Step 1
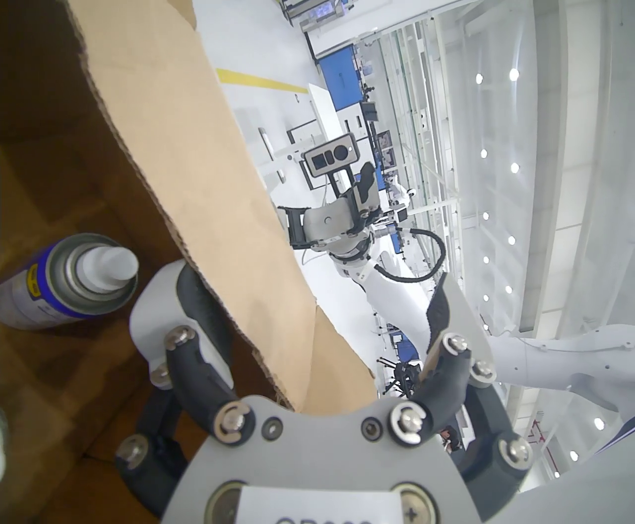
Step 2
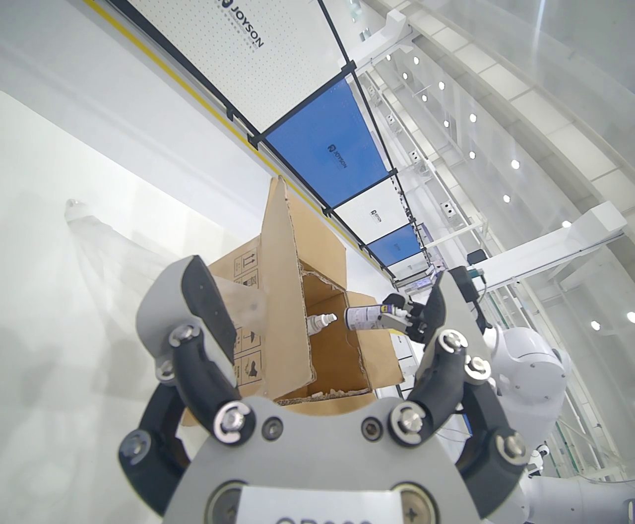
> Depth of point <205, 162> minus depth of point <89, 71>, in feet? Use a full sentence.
The depth gap between point <89, 71> and the farther point <205, 162> is 1.7 feet.
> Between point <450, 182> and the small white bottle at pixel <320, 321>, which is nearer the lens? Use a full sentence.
Measured from the camera, the closer of the small white bottle at pixel <320, 321> and point <450, 182> is the small white bottle at pixel <320, 321>.
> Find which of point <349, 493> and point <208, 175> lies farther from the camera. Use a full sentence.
Checking point <349, 493> against point <208, 175>, the farther from the camera turns out to be point <208, 175>.
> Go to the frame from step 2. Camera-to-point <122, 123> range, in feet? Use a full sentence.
Measured from the camera, point <122, 123> is 3.7 feet away.
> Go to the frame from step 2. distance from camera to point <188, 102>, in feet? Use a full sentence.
From where the picture was taken, point <188, 102> is about 5.4 feet away.
